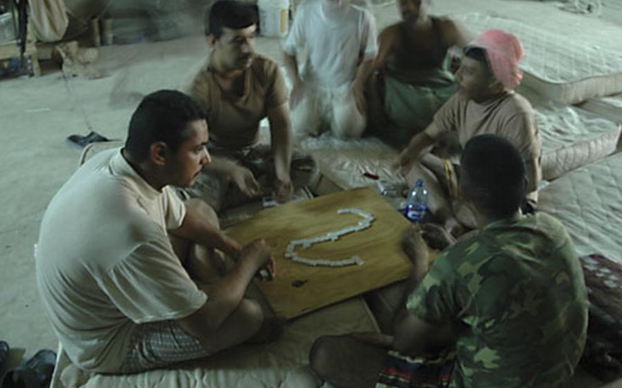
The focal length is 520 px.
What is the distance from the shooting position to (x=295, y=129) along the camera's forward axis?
3239mm

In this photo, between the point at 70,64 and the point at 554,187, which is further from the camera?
the point at 70,64

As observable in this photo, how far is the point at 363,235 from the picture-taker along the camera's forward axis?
209 cm

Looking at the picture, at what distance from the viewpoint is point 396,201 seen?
2.54 m

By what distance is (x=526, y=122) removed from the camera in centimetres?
207

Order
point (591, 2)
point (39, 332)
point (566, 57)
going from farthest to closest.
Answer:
point (591, 2) → point (566, 57) → point (39, 332)

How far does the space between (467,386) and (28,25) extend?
4703 mm

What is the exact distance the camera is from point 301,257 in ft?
6.45

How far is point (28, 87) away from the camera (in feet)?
15.1

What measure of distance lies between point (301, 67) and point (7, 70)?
3223 millimetres

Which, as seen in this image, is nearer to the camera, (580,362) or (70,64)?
(580,362)

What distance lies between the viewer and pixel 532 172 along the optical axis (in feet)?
7.00

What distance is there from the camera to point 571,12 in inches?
216

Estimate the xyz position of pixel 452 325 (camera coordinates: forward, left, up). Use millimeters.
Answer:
(1346, -365, -339)

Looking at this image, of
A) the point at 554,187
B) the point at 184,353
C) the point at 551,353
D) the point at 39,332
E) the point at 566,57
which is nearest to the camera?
the point at 551,353

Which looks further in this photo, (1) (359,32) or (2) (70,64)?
(2) (70,64)

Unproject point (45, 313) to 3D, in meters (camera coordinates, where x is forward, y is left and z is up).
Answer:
(2.17, 1.11, -0.50)

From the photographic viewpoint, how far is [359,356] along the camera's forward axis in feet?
4.89

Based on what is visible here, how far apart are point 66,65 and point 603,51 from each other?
14.9 feet

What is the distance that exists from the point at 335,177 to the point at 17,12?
10.8ft

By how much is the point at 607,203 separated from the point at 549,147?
1.73 feet

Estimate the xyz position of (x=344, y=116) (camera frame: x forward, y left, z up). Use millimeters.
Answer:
(3065, -200, 459)

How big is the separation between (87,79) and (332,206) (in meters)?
3.32
